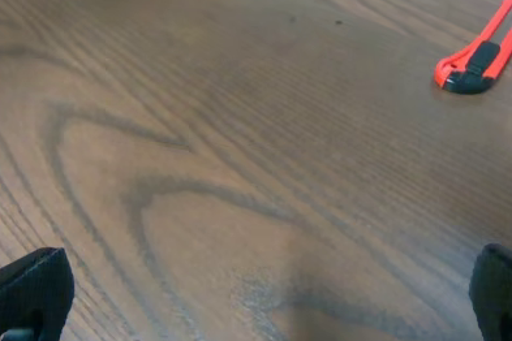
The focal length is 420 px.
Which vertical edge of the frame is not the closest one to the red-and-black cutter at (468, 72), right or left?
left
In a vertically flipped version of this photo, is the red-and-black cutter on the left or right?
right
